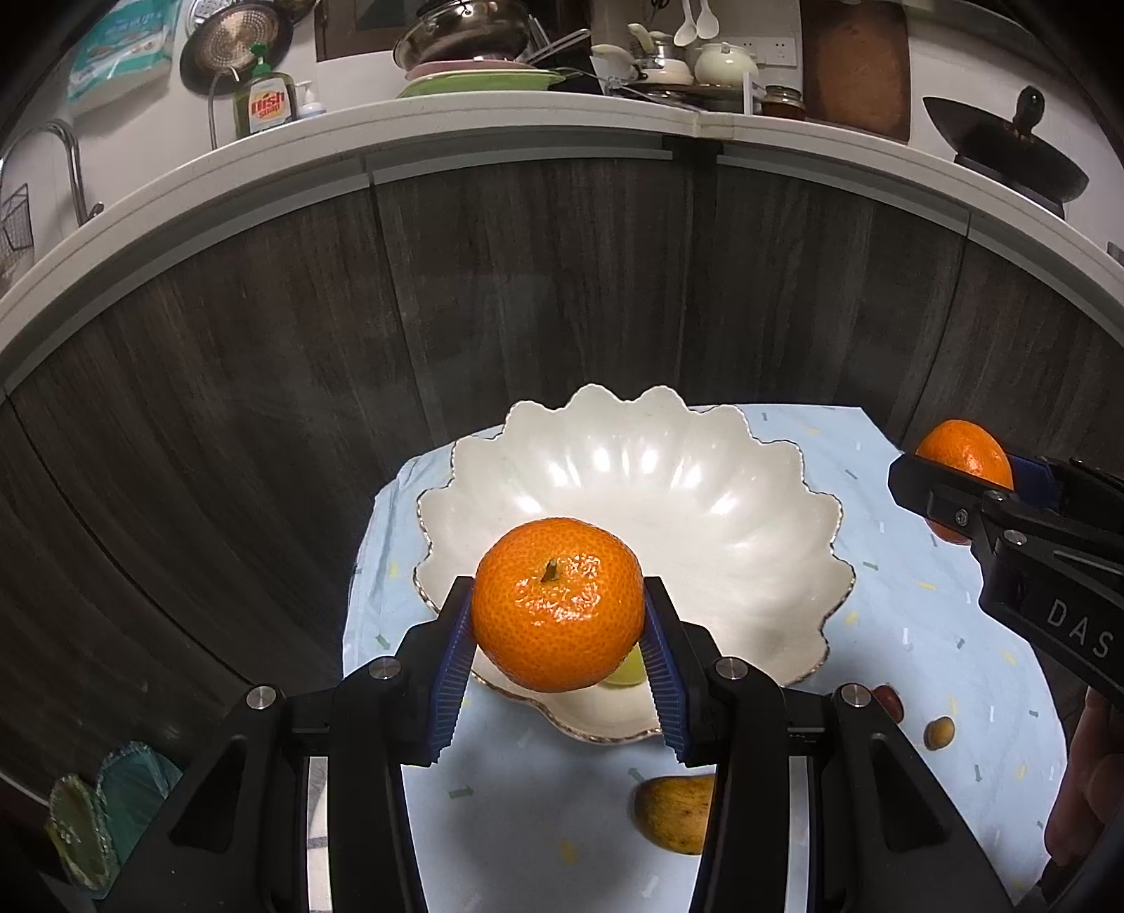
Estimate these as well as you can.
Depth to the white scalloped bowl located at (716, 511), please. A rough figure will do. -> 33 cm.
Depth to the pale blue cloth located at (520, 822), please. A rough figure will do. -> 18 cm.
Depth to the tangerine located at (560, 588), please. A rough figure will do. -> 9 cm.
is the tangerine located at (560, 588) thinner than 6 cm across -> Yep.
